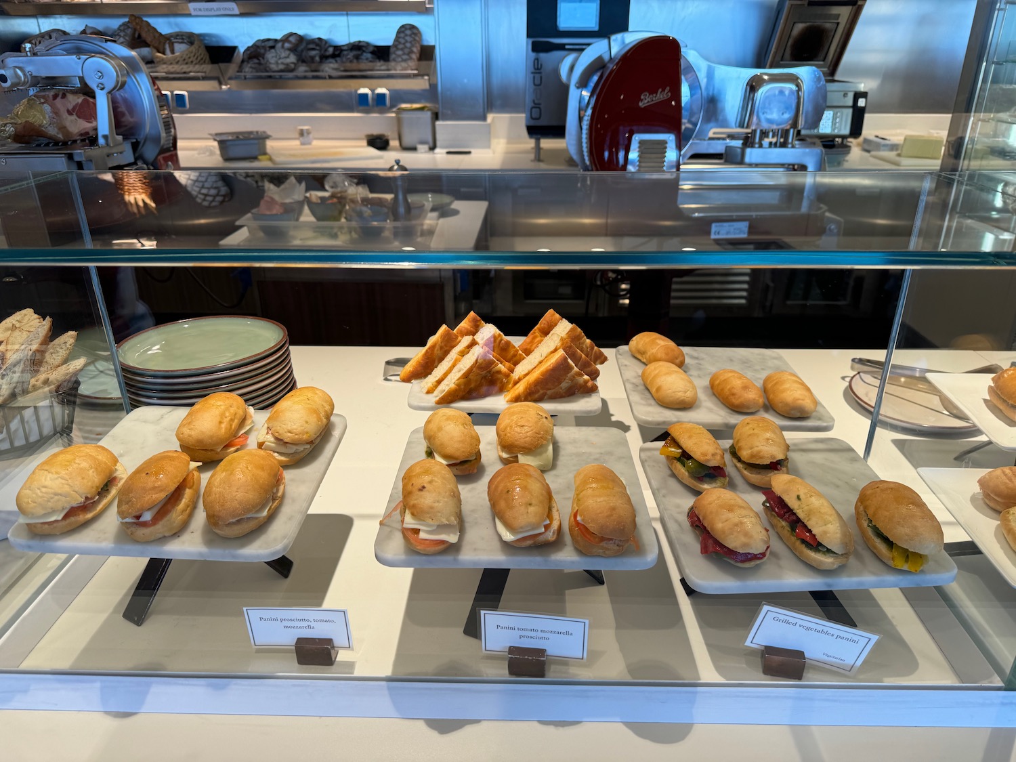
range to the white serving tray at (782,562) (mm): 886
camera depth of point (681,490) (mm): 989
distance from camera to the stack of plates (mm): 1153
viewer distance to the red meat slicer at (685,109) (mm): 2017
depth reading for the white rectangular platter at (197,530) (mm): 899
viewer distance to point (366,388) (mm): 1270
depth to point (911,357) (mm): 1069
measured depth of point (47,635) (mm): 943
